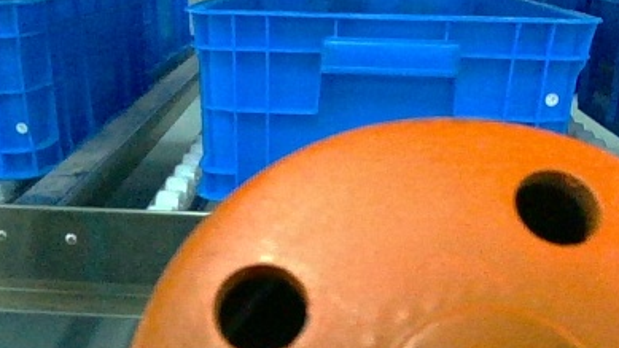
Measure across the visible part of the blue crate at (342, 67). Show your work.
Actual span ≈ 30.7 cm
Endpoints: (203, 95), (592, 18)
Apparent span = sqrt((592 - 203)^2 + (95 - 18)^2) = 397 px
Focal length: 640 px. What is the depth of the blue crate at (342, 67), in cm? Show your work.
Depth = focal length * actual span / apparent span = 640 * 30.7 / 397 = 49.5 cm
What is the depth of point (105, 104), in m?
0.76
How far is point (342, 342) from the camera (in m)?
0.07
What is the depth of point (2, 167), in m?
0.58
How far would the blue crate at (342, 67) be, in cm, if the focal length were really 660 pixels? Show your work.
Depth = focal length * actual span / apparent span = 660 * 30.7 / 397 = 51.0 cm
